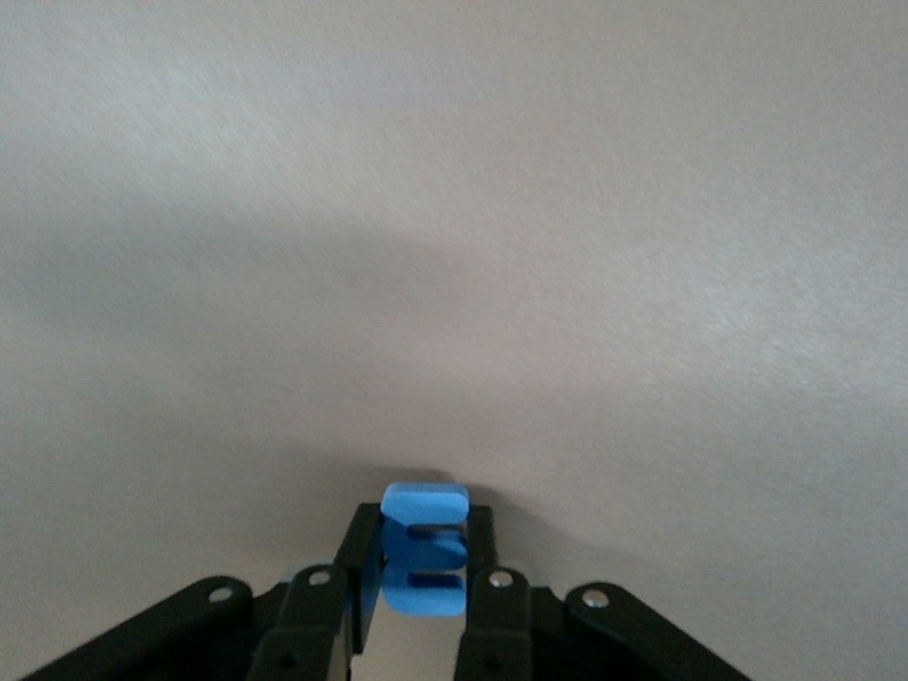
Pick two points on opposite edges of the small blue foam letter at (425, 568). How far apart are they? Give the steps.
Actual size ≈ 3.6 cm
Edge pixels: (425, 483), (425, 615)
Size in the image = 615 - 483 = 132 px
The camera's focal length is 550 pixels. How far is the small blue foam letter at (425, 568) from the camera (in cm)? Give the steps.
Depth = focal length * actual size / size in the image = 550 * 3.6 / 132 = 15.0 cm
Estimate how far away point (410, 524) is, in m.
0.147
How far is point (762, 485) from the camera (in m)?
0.164
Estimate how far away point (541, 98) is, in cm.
15.5
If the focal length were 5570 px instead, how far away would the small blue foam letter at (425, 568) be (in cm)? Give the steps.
Depth = focal length * actual size / size in the image = 5570 * 3.6 / 132 = 151.9 cm
